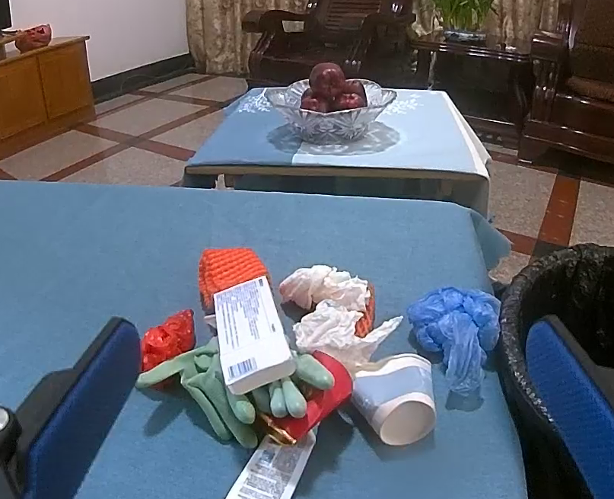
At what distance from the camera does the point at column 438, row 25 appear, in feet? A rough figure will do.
9 ft
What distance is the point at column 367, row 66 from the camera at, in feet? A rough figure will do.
8 ft
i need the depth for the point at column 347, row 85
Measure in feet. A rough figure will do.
3 ft
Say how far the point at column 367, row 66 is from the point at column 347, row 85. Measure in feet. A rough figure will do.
5 ft
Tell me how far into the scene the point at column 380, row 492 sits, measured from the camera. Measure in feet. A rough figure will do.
1 ft
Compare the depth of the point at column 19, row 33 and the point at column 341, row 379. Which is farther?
the point at column 19, row 33
